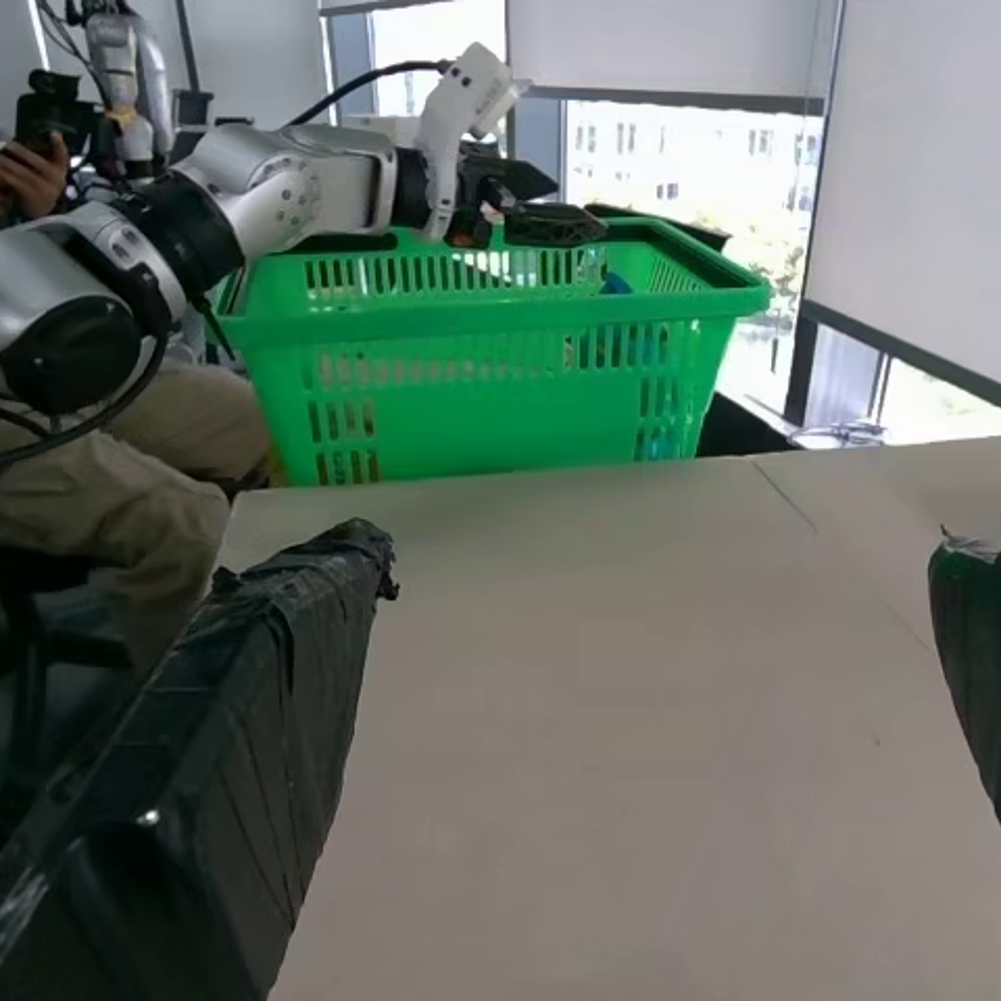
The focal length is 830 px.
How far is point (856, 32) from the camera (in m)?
1.005
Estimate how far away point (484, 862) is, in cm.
28.0
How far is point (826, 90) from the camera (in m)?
1.083
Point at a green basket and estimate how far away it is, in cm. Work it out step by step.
Location: (499, 355)
Edge pixels: (247, 368), (733, 331)
Span in pixels = sqrt((733 - 247)^2 + (368 - 331)^2) = 487 px
Physical span: about 31.6 cm
Distance = focal length * physical span / span in pixels = 830 * 31.6 / 487 = 53.9 cm
